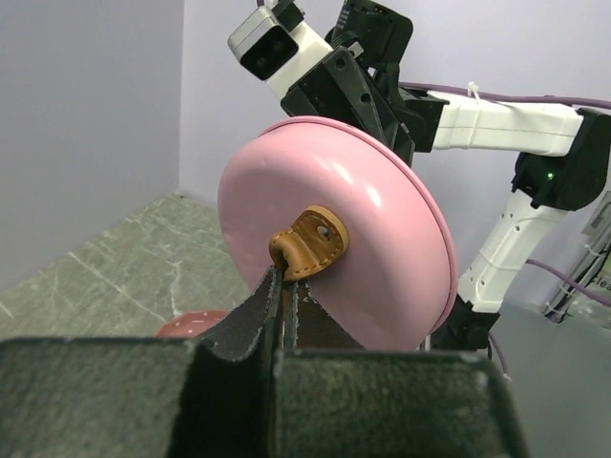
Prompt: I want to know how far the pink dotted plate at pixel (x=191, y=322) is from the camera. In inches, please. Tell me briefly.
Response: From the viewpoint of this photo, the pink dotted plate at pixel (x=191, y=322) is 25in away.

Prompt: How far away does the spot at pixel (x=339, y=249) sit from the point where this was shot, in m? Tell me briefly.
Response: The camera sees the spot at pixel (x=339, y=249) at a depth of 0.12m.

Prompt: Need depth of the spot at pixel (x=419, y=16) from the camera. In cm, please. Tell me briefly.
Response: The spot at pixel (x=419, y=16) lies at roughly 68cm from the camera.

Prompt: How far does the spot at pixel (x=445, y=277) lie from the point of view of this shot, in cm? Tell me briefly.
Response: The estimated depth of the spot at pixel (x=445, y=277) from the camera is 14cm.

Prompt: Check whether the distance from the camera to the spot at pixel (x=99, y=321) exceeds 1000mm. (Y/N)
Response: N

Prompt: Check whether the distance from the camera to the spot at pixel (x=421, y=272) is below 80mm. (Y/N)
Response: N

